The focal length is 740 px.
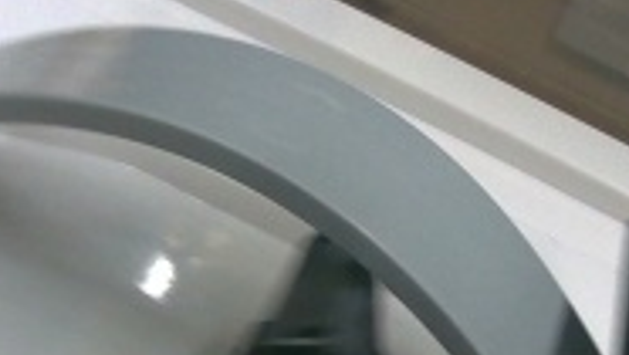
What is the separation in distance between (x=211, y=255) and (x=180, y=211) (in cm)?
1.1

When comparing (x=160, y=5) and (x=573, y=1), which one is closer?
(x=160, y=5)

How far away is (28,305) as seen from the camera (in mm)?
119

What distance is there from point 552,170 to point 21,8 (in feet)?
0.376

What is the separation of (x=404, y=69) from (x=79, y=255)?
0.083 meters

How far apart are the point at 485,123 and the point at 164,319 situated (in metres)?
0.086

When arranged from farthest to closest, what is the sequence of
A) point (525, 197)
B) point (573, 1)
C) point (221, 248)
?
point (573, 1) → point (525, 197) → point (221, 248)

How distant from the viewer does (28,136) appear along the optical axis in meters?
0.131

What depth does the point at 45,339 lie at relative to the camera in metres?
0.116

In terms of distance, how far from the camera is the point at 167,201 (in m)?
0.128

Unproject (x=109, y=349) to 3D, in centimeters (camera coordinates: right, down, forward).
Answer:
(-3.0, 2.6, 11.3)

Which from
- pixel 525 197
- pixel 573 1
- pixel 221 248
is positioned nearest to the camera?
pixel 221 248

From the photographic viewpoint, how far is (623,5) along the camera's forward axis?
21.3 centimetres

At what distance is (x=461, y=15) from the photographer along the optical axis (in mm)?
193

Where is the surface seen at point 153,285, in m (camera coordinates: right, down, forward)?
(-0.024, 0.017, 0.115)

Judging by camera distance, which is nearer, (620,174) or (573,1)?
(620,174)

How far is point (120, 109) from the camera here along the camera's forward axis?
0.265 feet

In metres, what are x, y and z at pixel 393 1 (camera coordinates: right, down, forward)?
(0.021, -0.044, 0.191)

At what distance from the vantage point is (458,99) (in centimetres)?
16.6

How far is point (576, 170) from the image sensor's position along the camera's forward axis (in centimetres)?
15.7

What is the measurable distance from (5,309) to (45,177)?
0.022 meters

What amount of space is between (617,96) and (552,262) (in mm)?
65
